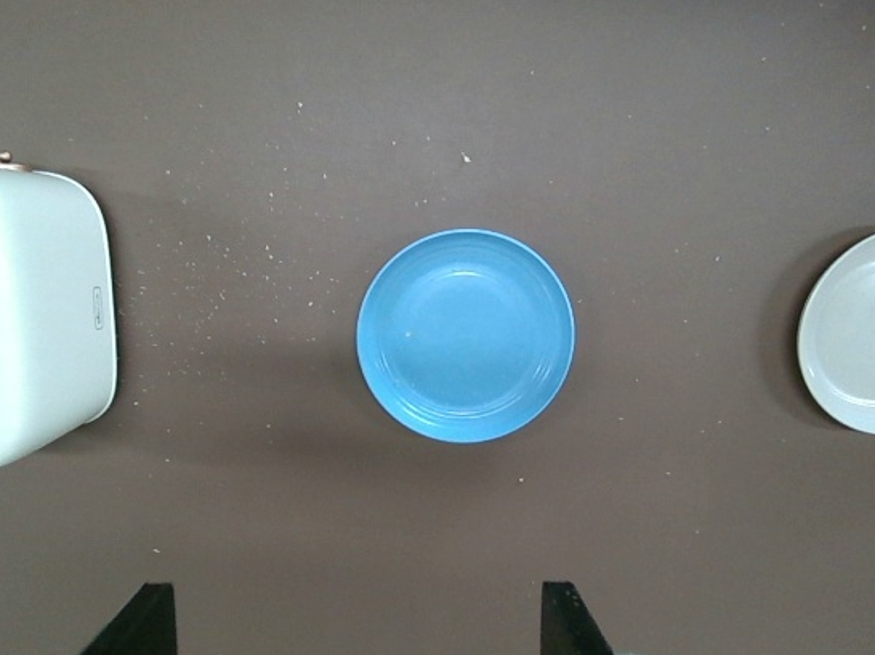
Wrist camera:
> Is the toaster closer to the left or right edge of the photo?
left
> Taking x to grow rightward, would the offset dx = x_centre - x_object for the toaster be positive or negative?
positive
